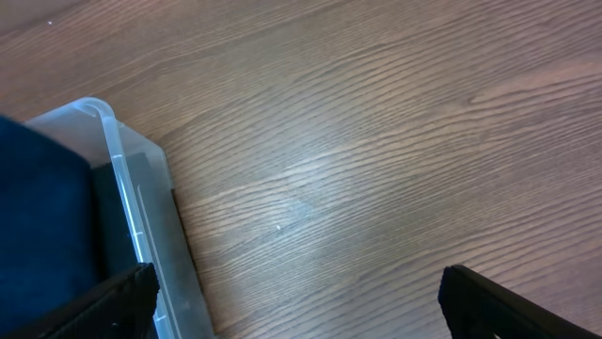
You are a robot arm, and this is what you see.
Which way must you shift to be aligned with the container at (82, 125): left or right?
left
After going 0.1 m forward, am I still short of the container at (82, 125)? Reply YES or NO.
YES
